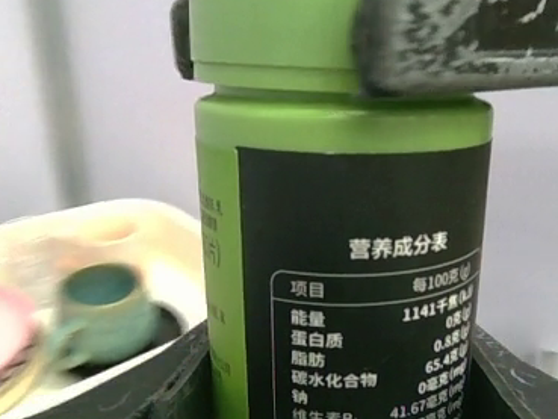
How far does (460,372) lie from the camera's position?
98 millimetres

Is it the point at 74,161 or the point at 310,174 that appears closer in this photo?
the point at 310,174

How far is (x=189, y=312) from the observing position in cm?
74.6

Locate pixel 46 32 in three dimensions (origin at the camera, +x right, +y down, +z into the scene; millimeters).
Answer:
(-307, -234, 841)

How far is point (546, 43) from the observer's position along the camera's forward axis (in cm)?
7.4

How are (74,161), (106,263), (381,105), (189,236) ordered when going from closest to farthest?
(381,105)
(106,263)
(189,236)
(74,161)

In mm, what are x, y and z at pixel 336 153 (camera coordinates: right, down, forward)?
(8, -8, 83)

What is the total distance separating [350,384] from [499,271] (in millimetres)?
662

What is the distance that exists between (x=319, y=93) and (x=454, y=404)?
2.30 inches

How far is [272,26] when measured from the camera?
81 millimetres

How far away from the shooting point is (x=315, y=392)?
9.1 centimetres

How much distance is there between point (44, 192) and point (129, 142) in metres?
0.161

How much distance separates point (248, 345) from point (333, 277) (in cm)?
2.0

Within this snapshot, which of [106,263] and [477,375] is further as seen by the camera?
[106,263]

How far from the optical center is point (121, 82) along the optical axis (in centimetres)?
83.3

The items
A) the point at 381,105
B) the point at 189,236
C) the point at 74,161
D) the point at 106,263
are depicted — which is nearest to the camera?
the point at 381,105

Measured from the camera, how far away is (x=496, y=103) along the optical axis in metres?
0.623

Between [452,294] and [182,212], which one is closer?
[452,294]

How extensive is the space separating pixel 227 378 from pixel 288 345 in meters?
0.017

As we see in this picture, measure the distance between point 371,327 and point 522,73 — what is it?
0.042 m

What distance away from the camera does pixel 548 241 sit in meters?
0.657

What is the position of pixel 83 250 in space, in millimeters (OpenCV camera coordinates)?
(-236, 51, 749)

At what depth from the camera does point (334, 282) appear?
87mm
